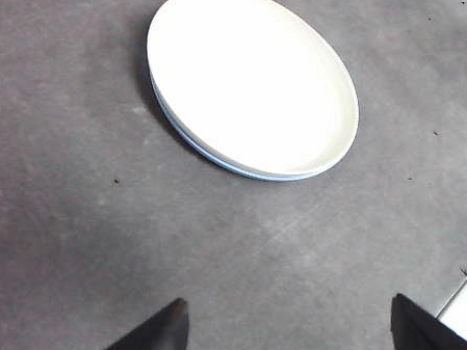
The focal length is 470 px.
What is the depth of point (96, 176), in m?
0.35
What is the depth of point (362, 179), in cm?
46.6
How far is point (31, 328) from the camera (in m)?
0.30
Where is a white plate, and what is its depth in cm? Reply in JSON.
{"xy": [253, 86], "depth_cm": 45.3}
